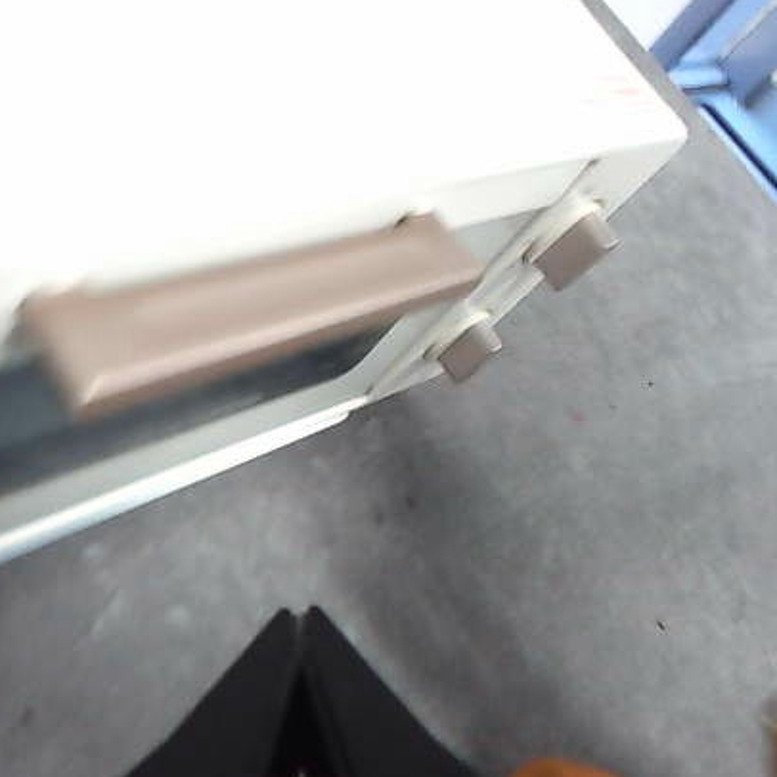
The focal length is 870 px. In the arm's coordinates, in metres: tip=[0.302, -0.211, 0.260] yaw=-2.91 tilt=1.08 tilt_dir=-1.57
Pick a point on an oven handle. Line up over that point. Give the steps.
Oven handle: at (247, 310)
Spot straight below the gripper: below the picture
Gap right in the picture ≈ -0.001 m
Gap up in the picture ≈ 0.097 m
Picture right, in the arm's axes = (cos(yaw), sin(yaw)) = (cos(-2.91), sin(-2.91)) = (-0.973, -0.230)
Picture up, in the arm's axes = (-sin(yaw), cos(yaw)) = (0.230, -0.973)
Move = gap right * picture right + gap up * picture up = -0.001 * (-0.973, -0.230) + 0.097 * (0.230, -0.973) = (0.023, -0.094) m
Target = tip + move = (0.302, -0.211) + (0.023, -0.094) = (0.325, -0.305) m
Distance to move = sqrt(0.023^2 + (-0.094)^2) = 0.097 m
Already lined up (within 0.02 m)? 0.097 >= 0.02, so no
